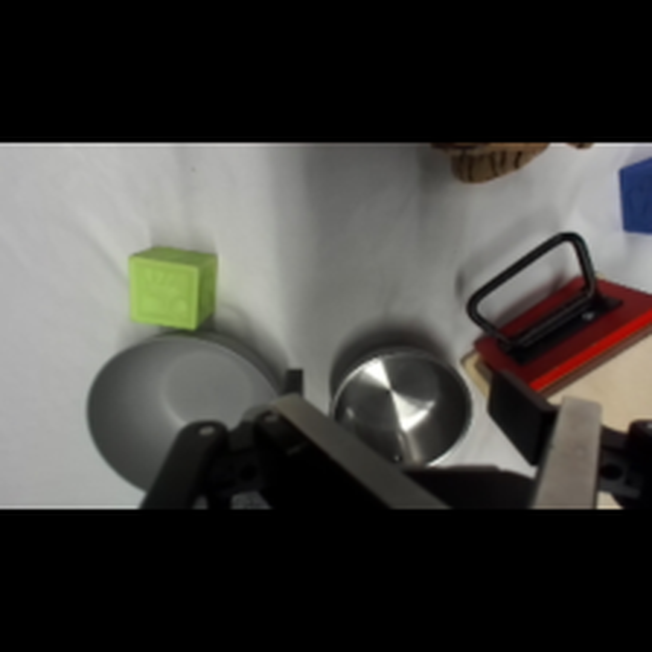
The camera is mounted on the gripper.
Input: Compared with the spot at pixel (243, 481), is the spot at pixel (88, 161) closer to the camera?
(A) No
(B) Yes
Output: A
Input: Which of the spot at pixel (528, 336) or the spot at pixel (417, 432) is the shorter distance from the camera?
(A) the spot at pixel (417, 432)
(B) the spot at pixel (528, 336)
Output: B
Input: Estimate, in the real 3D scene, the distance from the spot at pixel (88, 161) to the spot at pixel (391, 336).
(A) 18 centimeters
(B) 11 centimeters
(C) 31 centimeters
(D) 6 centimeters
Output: C
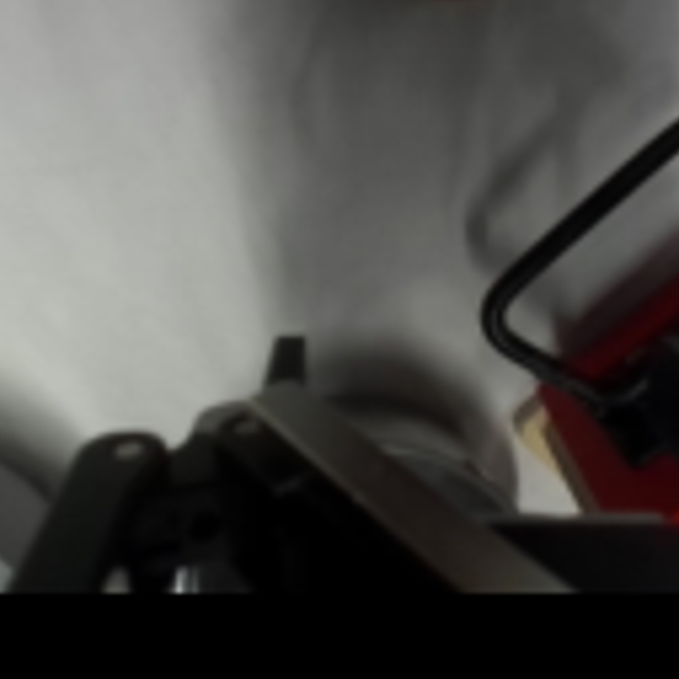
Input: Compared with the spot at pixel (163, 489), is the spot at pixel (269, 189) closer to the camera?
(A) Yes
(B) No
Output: B
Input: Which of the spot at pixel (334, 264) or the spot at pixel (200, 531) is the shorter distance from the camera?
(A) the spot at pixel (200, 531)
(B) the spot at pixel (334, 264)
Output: A
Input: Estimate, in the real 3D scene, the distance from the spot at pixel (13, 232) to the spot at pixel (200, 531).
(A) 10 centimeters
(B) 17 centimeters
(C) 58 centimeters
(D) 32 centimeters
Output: B
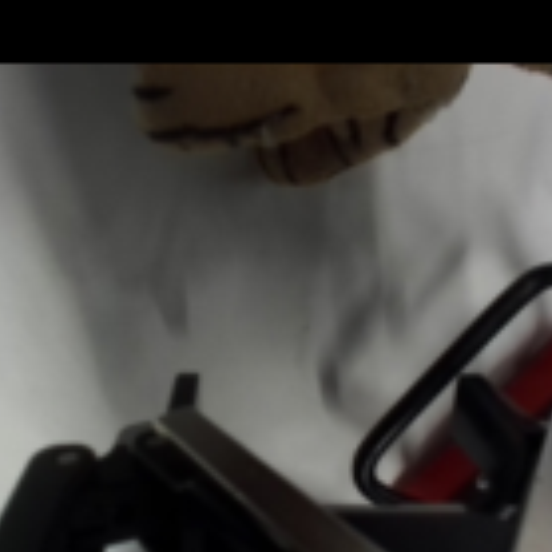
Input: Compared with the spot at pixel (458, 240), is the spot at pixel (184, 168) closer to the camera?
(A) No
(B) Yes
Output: B
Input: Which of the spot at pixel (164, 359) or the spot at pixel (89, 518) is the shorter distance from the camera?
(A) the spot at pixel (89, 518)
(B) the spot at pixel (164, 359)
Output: A
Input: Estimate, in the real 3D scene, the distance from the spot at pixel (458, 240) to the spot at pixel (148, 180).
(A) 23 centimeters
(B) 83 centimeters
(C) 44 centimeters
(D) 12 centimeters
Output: D
